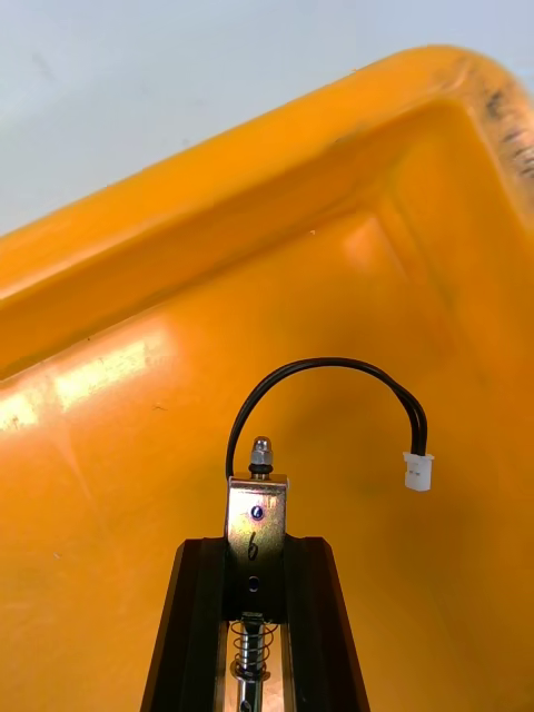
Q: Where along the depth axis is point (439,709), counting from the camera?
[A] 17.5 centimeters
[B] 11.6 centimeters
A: [A]
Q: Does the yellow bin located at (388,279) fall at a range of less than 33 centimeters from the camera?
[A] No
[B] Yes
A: [B]
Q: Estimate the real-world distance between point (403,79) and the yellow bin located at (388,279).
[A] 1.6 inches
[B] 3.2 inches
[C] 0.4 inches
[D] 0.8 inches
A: [B]
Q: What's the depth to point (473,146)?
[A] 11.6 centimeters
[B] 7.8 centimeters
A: [A]
